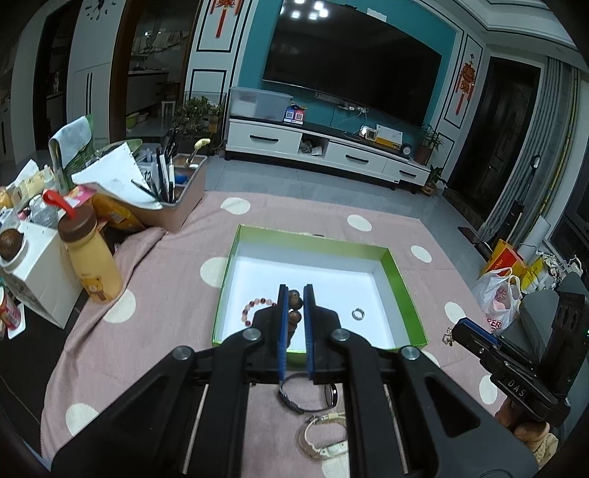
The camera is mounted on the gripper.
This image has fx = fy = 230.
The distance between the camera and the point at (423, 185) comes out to 2.1 m.
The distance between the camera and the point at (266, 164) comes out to 1.9 m.
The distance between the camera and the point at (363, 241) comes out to 0.5 m.
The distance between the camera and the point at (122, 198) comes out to 0.3 m.
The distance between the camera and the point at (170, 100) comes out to 2.8 m.
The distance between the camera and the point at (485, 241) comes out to 1.7 m.
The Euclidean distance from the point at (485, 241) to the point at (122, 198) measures 2.6 m.
